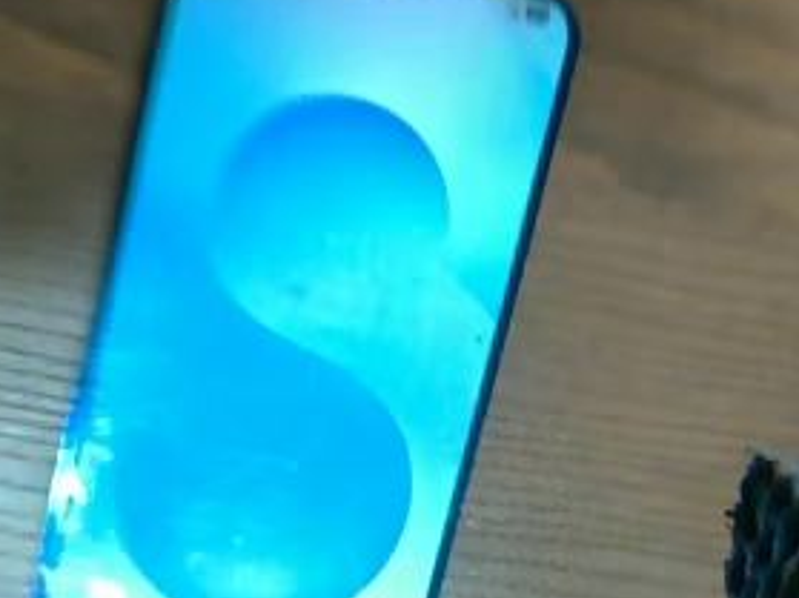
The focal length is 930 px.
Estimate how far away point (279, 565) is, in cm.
17.4
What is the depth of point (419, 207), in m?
0.170
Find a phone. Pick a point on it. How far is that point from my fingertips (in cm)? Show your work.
Where the fingertips would meet: pixel (296, 527), depth ≈ 9.5 cm
Phone: pixel (359, 64), depth ≈ 16.5 cm
Forward = object depth − fingertip depth = 16.5 − 9.5 = 7.0 cm
Right of the fingertips ≈ 1.0 cm
Down from the fingertips ≈ -5.8 cm
Straight-line distance = √(forward² + right² + down²) = √(7.0² + 1.0² + (-5.8)²) = 9.1 cm
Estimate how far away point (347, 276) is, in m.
0.170
